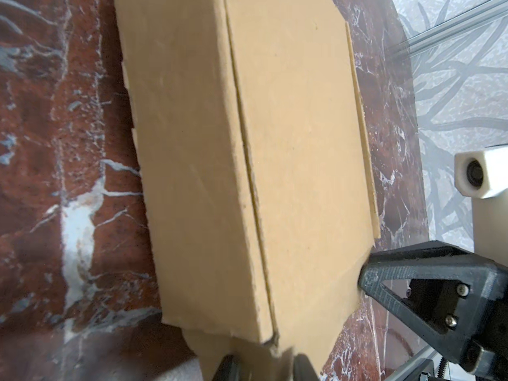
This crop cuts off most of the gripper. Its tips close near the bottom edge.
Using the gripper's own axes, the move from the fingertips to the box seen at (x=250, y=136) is 0.4 cm left, 6.8 cm up and 2.7 cm forward.
